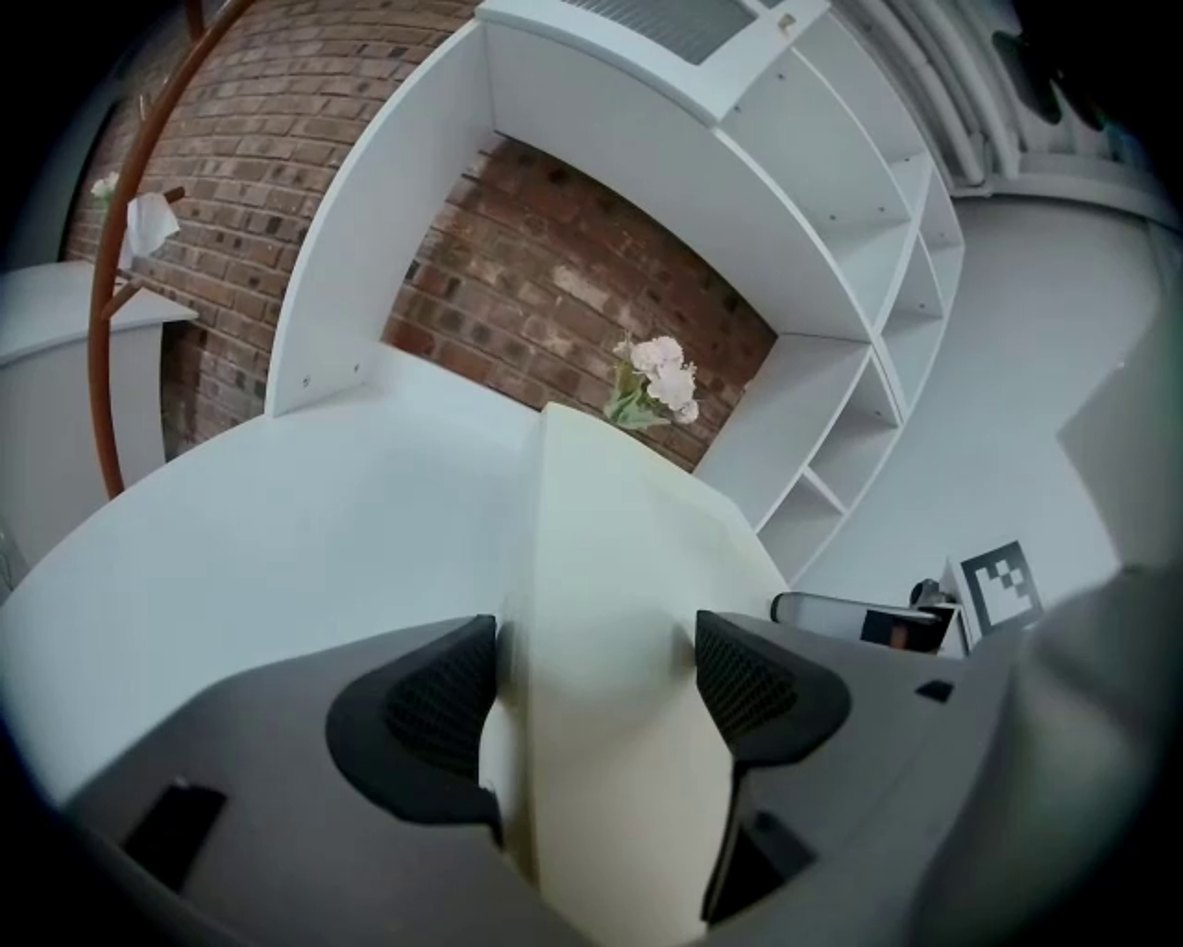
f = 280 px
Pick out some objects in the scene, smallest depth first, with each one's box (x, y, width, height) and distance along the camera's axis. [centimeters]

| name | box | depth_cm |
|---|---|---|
| pink flower bouquet | [603, 337, 96, 92] | 36.9 |
| white shelf unit | [760, 475, 87, 111] | 58.3 |

